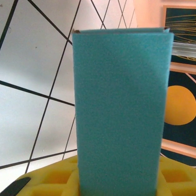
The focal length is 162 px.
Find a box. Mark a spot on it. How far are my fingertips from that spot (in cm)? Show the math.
Where the fingertips would meet: at (111, 157), depth ≈ 9.4 cm
Box: at (120, 114), depth ≈ 5.0 cm
Ahead = object depth - fingertip depth = 5.0 - 9.4 = -4.4 cm
Right of the fingertips ≈ 0.2 cm
Down from the fingertips ≈ -2.9 cm
Straight-line distance = sqrt(ahead^2 + right^2 + down^2) = sqrt((-4.4)^2 + 0.2^2 + (-2.9)^2) = 5.3 cm
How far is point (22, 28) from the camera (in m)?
0.184
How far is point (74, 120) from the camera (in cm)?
35.0
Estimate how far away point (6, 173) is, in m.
0.208
